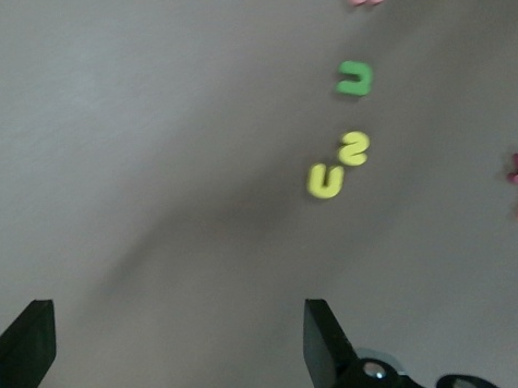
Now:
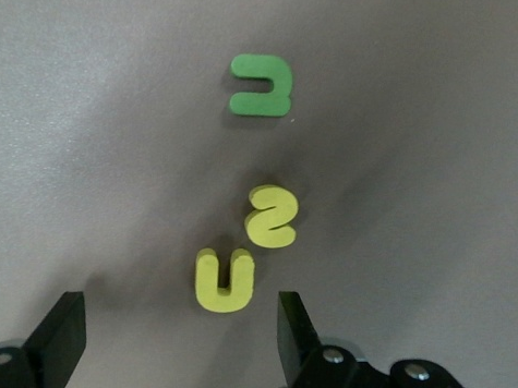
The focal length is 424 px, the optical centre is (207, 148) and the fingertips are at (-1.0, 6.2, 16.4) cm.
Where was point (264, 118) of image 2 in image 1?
[354, 95]
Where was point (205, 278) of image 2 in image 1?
[315, 178]
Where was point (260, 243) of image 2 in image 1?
[345, 162]
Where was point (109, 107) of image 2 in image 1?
[256, 84]
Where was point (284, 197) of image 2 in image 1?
[362, 137]
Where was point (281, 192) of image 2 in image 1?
[361, 134]
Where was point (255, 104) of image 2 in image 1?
[350, 87]
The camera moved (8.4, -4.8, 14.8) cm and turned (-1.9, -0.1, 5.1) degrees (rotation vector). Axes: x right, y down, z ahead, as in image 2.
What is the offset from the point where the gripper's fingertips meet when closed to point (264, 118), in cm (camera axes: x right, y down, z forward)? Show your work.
In image 1: (354, 95)
Lens distortion: small
With the camera's turn undone = (354, 95) rotated by (1.9, 0.1, -5.1) degrees = (350, 68)
Shift in x = 350 - 264 = 86 px
Pixels from centre = 350 - 207 = 143 px
Depth = (focal length * move right - pixels from centre * move ahead) / shift = (424 * 8.4 - 143 * 14.8) / 86 = (3561.6 - 2116.4) / 86 = 1445.2 / 86 = 16.8 cm
Right of the camera = (x - centre x) * depth / focal length = (264 - 207) * 16.8 / 424 = 2.3 cm
Down from the camera = (y - centre y) * depth / focal length = (118 - 148) * 16.8 / 424 = -1.2 cm
Offset = (right, down, depth) - fingertips = (2.3, -1.2, 16.8) - (-1.0, 6.2, 16.4) = (3.3, -7.4, 0.4) cm
If I closed now, would that point be between the fingertips? no
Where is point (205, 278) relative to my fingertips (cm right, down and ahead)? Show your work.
In image 1: (315, 178)
Lens distortion: small
With the camera's turn undone = (315, 178) rotated by (1.9, 0.1, -5.1) degrees = (317, 154)
Shift in y = 154 - 278 = -124 px
Pixels from centre = 154 - 148 = 6 px
Depth = (focal length * move down - pixels from centre * move ahead) / shift = (424 * (-4.8) - 6 * 14.8) / (-124) = (-2035.2 - 88.8) / (-124) = -2124 / (-124) = 17.1 cm
Right of the camera = (x - centre x) * depth / focal length = (205 - 207) * 17.1 / 424 = -0.1 cm
Down from the camera = (y - centre y) * depth / focal length = (278 - 148) * 17.1 / 424 = 5.2 cm
Offset = (right, down, depth) - fingertips = (-0.1, 5.2, 17.1) - (-1.0, 6.2, 16.4) = (0.9, -1.0, 0.7) cm
If I closed now, would that point be between the fingertips? maybe
